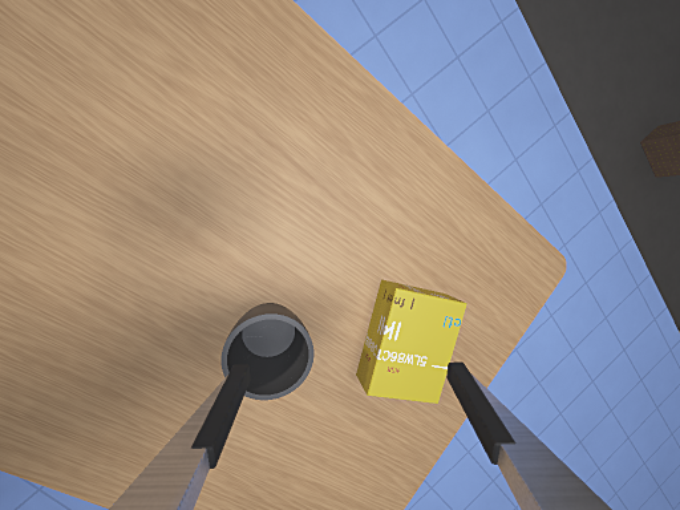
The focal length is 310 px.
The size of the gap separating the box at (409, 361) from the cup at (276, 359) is 0.054 m.
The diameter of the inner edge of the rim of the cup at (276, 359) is 0.053 m.
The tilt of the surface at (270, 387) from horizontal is 86°.
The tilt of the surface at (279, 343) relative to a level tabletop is 1°.
